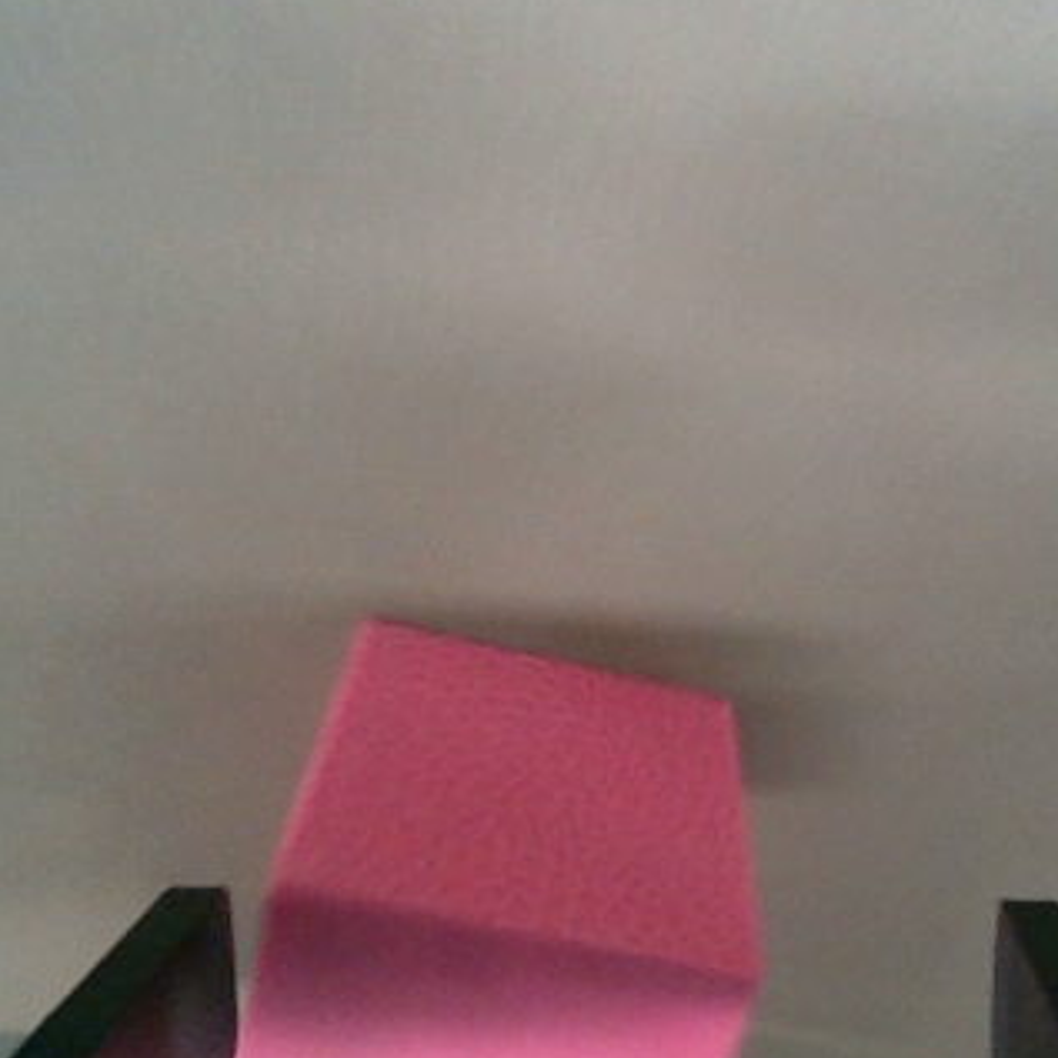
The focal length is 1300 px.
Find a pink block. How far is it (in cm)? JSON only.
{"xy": [512, 936], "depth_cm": 14.3}
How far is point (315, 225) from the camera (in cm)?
17.4
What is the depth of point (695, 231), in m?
0.177
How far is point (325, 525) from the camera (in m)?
0.190
